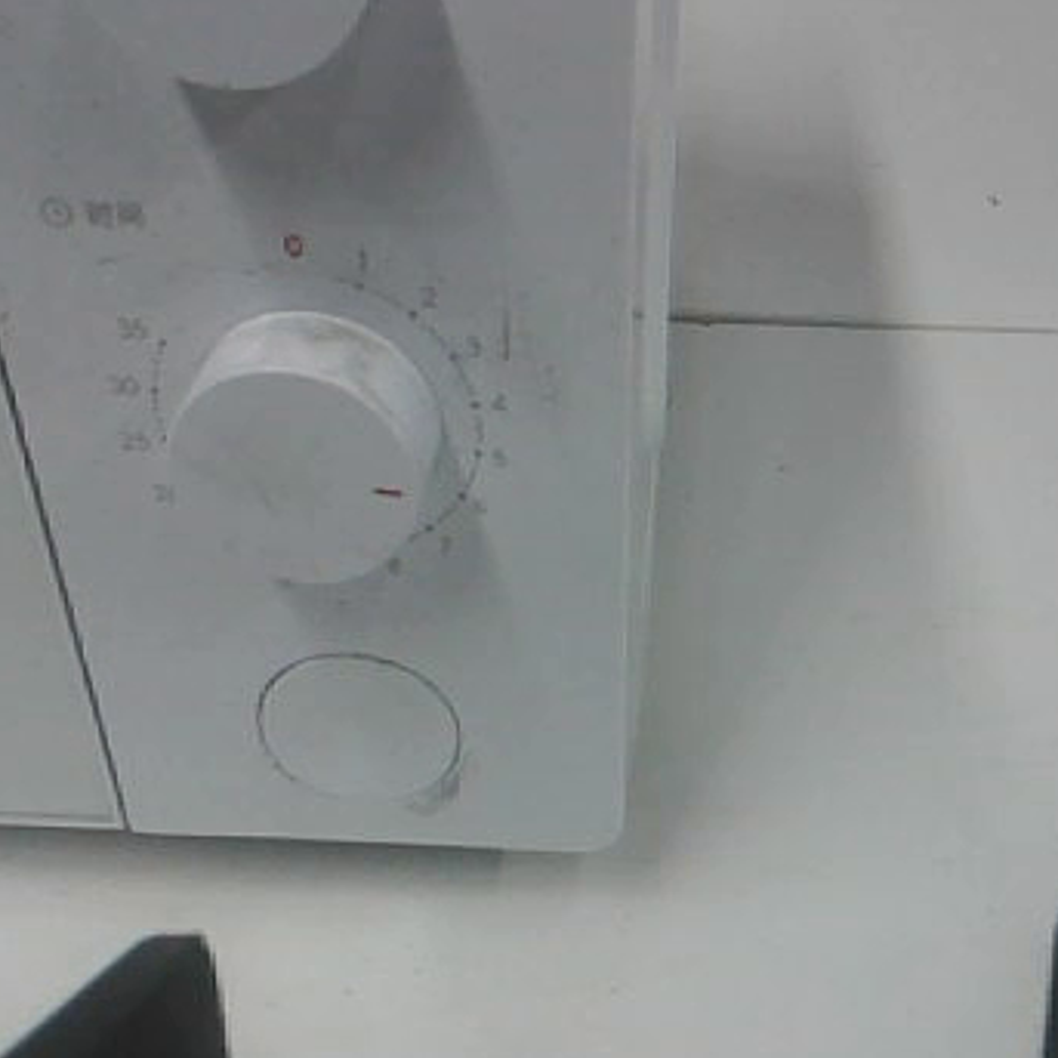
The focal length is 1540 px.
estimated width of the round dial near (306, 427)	4 cm
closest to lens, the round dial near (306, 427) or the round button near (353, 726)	the round dial
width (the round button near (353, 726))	3 cm
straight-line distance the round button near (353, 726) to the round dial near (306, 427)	7 cm
